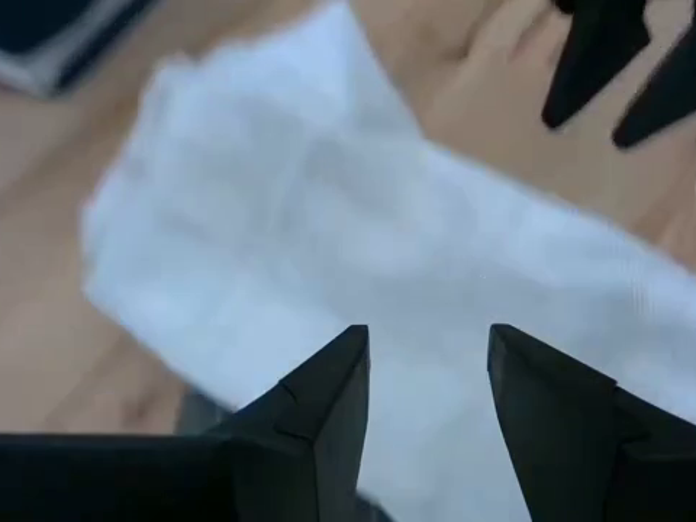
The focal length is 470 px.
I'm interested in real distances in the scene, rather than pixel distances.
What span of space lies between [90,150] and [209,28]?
0.114 meters

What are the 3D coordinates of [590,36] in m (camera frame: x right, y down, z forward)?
(0.116, -0.107, 0.217)

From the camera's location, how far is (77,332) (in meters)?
0.229

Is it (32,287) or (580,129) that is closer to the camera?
(32,287)

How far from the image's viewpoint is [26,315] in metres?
0.229

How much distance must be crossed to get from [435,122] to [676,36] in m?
0.240

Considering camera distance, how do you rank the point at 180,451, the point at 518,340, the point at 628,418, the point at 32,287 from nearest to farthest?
the point at 180,451 → the point at 628,418 → the point at 518,340 → the point at 32,287

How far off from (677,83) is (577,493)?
18.5 centimetres

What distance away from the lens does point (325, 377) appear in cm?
7.7

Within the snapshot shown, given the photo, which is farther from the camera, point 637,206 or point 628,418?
point 637,206

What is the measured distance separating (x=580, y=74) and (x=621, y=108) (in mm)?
142

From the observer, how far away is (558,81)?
227 millimetres

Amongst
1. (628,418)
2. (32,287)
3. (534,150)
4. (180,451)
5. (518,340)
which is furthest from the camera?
(534,150)

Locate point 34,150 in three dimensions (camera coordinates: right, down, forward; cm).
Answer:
(-17.1, -6.0, 26.3)

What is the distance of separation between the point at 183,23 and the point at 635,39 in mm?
268

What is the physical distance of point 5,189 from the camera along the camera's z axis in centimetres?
25.3

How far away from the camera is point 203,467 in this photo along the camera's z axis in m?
0.036

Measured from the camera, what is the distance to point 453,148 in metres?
0.300

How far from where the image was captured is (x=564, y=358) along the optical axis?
0.082m

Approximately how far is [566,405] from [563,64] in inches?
8.32

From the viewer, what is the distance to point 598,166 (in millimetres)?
311

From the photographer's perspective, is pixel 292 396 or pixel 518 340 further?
pixel 518 340

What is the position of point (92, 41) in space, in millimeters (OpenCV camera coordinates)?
(-146, -125, 275)
